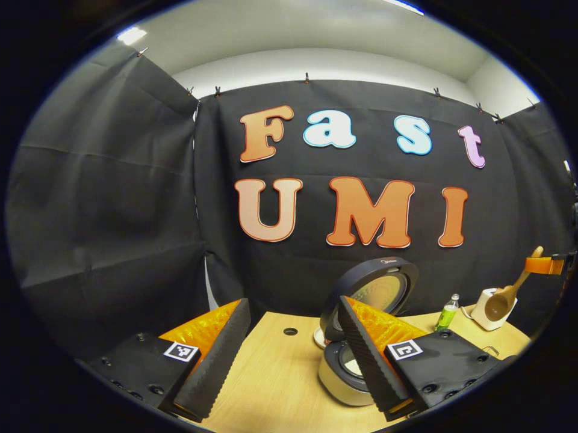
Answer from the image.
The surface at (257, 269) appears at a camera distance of 89 cm.
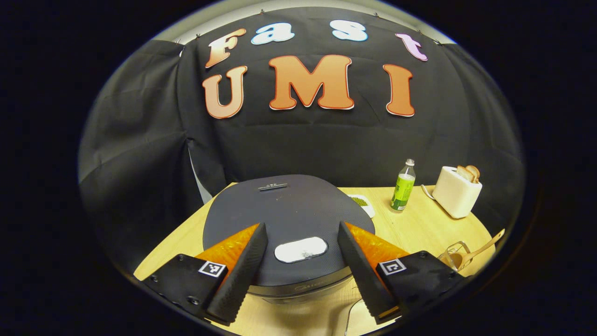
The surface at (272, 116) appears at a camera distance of 62 cm.
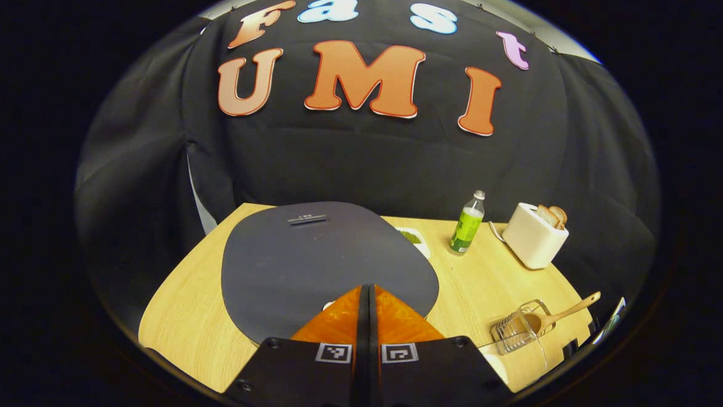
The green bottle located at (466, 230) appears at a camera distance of 45 cm.
